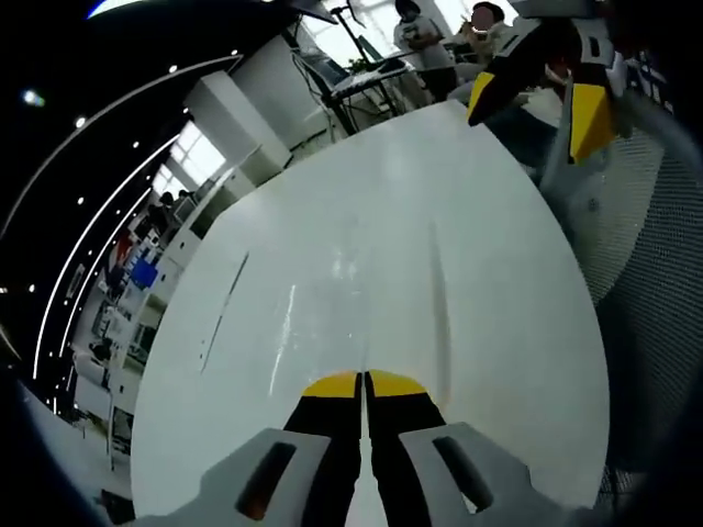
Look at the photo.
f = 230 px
At which pixel can you see a white desk, and how far away, in mm? Not visible? Then just say can't see it.
Answer: (494, 253), 213 millimetres
How far is the surface at (202, 108) from where the picture was taken (mm)? A rough figure will do. Just the number.
Answer: 2850
